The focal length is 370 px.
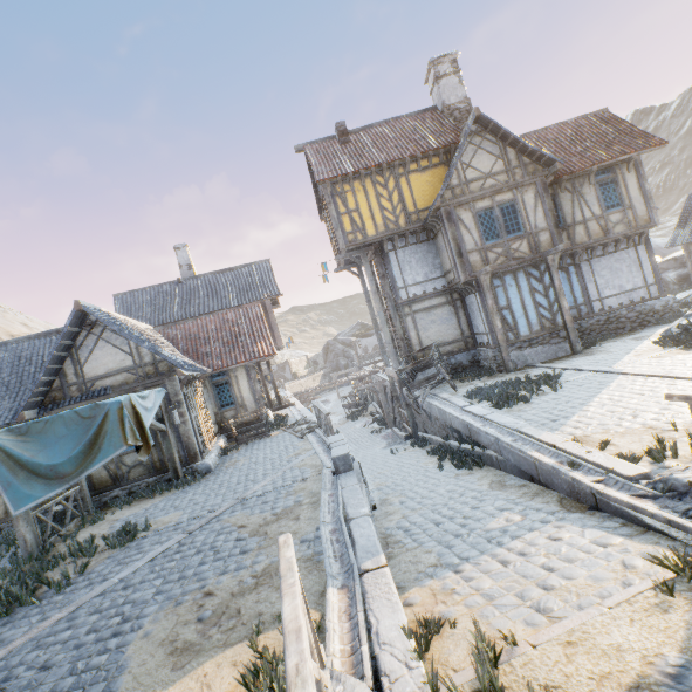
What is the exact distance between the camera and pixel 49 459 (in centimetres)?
836

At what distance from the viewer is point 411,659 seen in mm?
3098

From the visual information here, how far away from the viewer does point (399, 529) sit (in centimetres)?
667

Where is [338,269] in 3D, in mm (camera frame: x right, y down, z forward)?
(-394, -4088, 20063)

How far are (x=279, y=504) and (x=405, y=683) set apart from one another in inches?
208

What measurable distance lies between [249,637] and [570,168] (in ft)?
61.4

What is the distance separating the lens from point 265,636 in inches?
160

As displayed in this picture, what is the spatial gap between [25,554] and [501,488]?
10661 millimetres

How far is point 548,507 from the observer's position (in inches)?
221

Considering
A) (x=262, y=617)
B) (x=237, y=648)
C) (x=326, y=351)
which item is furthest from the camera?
(x=326, y=351)

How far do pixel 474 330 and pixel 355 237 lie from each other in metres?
6.89

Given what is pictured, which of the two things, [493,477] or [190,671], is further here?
[493,477]

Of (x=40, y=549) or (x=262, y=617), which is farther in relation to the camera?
(x=40, y=549)

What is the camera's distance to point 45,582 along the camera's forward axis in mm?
6765

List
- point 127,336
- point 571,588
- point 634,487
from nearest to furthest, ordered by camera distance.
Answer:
1. point 571,588
2. point 634,487
3. point 127,336

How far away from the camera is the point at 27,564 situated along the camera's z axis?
8.37 meters

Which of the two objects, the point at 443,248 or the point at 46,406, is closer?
the point at 46,406

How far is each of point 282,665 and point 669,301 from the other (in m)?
19.7

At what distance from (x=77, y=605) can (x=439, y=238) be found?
1609cm

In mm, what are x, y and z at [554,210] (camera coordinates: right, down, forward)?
(8132, -5319, 14856)

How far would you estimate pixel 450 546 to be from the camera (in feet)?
17.6

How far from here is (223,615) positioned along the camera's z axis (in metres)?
4.62

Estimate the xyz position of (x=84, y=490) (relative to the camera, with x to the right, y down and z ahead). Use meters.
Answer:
(-7.99, 4.39, 11.26)
